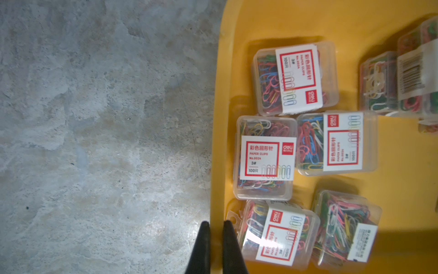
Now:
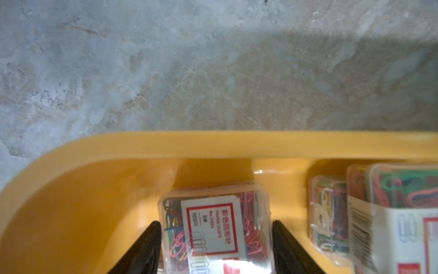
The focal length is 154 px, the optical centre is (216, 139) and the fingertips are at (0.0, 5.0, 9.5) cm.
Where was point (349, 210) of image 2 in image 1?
[400, 65]
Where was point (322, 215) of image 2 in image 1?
[374, 81]
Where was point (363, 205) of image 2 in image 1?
[414, 51]
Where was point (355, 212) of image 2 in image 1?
[405, 62]
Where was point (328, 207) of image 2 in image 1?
[380, 74]
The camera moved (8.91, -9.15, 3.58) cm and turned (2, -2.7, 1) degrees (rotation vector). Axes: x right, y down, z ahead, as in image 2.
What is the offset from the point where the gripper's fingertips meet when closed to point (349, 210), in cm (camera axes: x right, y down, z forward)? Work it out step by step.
Same point in image 1: (400, 65)
Lens distortion: small
Corrected for the turn = (400, 65) rotated by (-2, 2.7, -1) degrees = (414, 64)
Disparity in y = 64 − 210 = -146 px
Pixels from centre = 64 − 139 = -75 px
Depth = (focal length × move down − pixels from centre × move ahead) / disparity = (154 × (-9.15) − (-75) × 3.58) / (-146) = (-1409.1 − (-268.5)) / (-146) = -1140.6 / (-146) = 7.8 cm
Right of the camera ≈ 6.8 cm
Down from the camera ≈ 3.3 cm
Offset = (right, down, depth) − fingertips = (6.8, 3.3, 7.8) − (0.0, 5.0, 9.5) = (6.8, -1.7, -1.7) cm
Would the fingertips close on that exact spot? no
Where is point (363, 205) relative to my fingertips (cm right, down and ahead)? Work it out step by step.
Same point in image 1: (414, 51)
Lens distortion: small
Corrected for the turn = (414, 51) rotated by (-2, 2.7, -1) degrees = (428, 49)
Disparity in y = 49 − 205 = -156 px
Pixels from centre = 49 − 139 = -90 px
Depth = (focal length × move down − pixels from centre × move ahead) / disparity = (154 × (-9.15) − (-90) × 3.58) / (-156) = (-1409.1 − (-322.2)) / (-156) = -1086.9 / (-156) = 7.0 cm
Right of the camera ≈ 6.8 cm
Down from the camera ≈ 2.8 cm
Offset = (right, down, depth) − fingertips = (6.8, 2.8, 7.0) − (0.0, 5.0, 9.5) = (6.8, -2.2, -2.5) cm
Would the fingertips close on that exact spot? no
